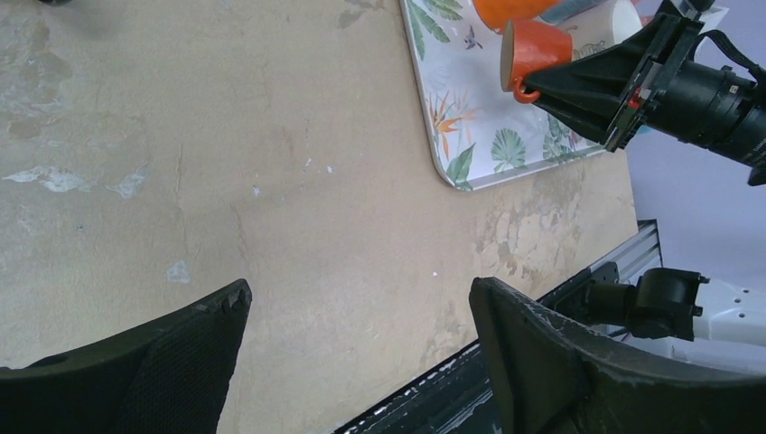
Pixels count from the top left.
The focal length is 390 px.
the depth move for the leaf-print tray at x=499, y=140 to reach the orange mug at x=536, y=49, relative to the camera, is closer
The orange mug at x=536, y=49 is the target; the vertical direction the leaf-print tray at x=499, y=140 needs to travel in the image is up.
Side of the gripper the orange mug at x=536, y=49 is on (as seen in the image): right
